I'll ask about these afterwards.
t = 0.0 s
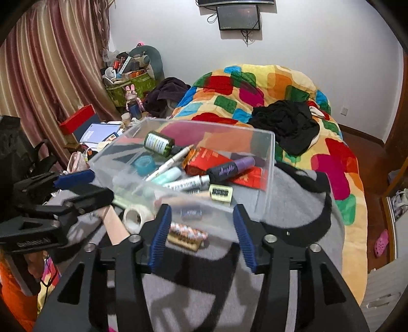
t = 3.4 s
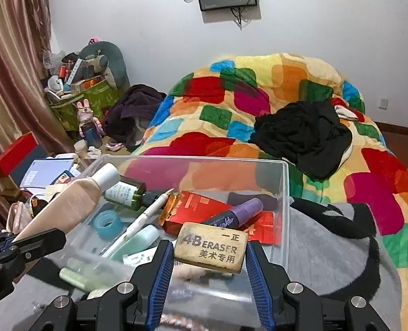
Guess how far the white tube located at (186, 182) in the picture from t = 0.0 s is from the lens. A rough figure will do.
About 0.23 m.
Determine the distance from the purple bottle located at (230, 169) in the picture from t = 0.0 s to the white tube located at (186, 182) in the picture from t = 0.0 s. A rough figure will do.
About 0.07 m.
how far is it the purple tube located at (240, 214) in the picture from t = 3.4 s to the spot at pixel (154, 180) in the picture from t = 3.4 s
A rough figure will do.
About 0.13 m.
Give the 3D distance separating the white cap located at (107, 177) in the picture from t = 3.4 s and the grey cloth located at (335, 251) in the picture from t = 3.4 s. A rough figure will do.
About 0.24 m.
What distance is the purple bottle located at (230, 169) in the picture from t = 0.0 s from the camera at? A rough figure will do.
About 0.23 m.
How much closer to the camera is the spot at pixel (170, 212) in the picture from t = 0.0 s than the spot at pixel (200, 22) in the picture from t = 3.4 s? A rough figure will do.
1.28 m.
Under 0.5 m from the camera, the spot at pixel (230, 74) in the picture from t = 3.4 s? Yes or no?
No.
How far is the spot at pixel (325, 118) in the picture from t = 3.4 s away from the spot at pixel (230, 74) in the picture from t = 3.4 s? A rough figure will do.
About 0.39 m.
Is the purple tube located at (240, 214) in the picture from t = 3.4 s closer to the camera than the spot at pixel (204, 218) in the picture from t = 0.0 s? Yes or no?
No.
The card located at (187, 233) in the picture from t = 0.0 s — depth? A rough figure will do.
About 0.17 m.
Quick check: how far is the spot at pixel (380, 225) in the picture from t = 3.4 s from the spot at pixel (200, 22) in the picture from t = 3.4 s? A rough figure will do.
About 1.65 m.
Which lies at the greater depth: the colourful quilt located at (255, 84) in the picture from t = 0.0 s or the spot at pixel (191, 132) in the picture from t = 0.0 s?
The colourful quilt located at (255, 84) in the picture from t = 0.0 s.
